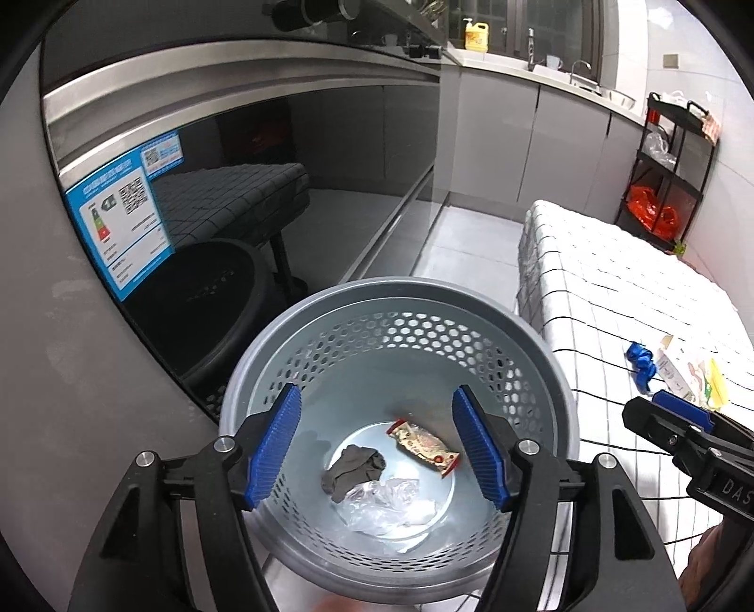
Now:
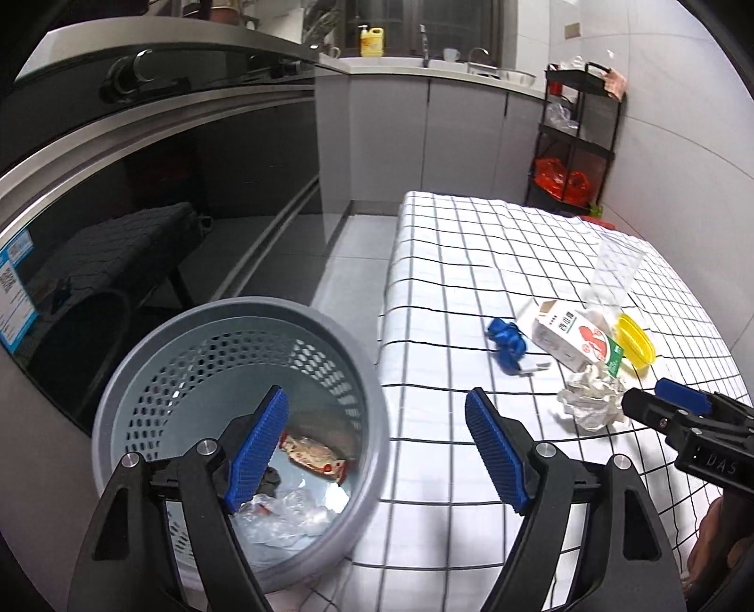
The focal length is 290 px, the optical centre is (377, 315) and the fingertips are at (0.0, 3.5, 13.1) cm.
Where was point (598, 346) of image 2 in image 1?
[698, 382]
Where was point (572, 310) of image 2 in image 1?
[683, 347]
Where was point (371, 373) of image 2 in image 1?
[563, 377]
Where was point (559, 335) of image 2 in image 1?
[675, 367]
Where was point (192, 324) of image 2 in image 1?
[360, 296]
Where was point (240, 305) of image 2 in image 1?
[421, 287]
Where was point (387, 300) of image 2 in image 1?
[547, 308]
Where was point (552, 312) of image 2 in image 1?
[670, 346]
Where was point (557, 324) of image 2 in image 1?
[674, 357]
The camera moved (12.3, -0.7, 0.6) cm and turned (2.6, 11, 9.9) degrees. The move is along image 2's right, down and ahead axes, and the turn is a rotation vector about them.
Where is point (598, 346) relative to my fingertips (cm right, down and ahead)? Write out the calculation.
In image 1: (698, 382)
Lens distortion: too large to triangulate
Depth ≈ 22.4 cm
Right of the camera ≈ 21.9 cm
Down from the camera ≈ 3.1 cm
Offset = (right, down, depth) - fingertips = (21.9, 3.1, 22.4) - (0.0, 3.5, 13.1) = (21.9, -0.4, 9.3) cm
Between the fingers? no
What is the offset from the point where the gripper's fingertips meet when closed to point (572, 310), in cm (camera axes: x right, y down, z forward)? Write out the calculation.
In image 1: (683, 347)
Lens distortion: too large to triangulate
Depth ≈ 25.8 cm
Right of the camera ≈ 20.9 cm
Down from the camera ≈ -0.5 cm
Offset = (right, down, depth) - fingertips = (20.9, -0.5, 25.8) - (0.0, 3.5, 13.1) = (20.9, -4.0, 12.7) cm
Between the fingers? no
